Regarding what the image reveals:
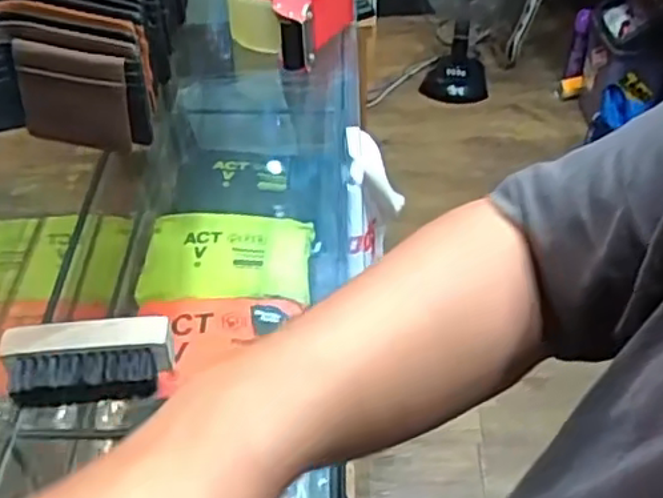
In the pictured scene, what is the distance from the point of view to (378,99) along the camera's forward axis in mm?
2906

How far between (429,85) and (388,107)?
18.2 cm

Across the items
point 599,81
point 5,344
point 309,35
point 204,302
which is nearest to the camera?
point 5,344

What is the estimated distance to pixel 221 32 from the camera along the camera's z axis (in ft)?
5.114

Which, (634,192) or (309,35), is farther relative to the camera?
(309,35)

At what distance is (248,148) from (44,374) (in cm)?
118.3

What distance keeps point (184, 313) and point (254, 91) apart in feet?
1.767

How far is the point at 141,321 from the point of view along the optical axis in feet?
1.460

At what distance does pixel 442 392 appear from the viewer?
38.9cm

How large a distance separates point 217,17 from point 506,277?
51.31 inches

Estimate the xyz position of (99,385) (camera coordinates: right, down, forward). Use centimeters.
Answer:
(-13.2, 7.8, 42.3)

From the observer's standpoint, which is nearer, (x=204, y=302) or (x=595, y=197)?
(x=595, y=197)

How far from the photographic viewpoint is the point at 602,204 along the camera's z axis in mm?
374

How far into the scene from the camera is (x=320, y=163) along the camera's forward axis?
5.260 ft

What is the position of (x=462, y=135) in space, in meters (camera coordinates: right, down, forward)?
(0.478, -0.415, 2.728)

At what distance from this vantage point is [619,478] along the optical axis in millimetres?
330

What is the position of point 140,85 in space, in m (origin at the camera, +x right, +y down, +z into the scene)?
(-0.149, -0.127, 0.576)

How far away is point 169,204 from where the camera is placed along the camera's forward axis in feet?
5.312

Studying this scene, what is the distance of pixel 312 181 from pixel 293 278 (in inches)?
13.17

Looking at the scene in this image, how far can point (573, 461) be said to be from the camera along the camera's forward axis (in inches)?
15.49

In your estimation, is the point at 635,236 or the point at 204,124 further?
the point at 204,124

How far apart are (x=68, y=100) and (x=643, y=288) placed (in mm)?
438

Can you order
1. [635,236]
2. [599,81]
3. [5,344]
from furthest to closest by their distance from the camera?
[599,81] > [5,344] > [635,236]
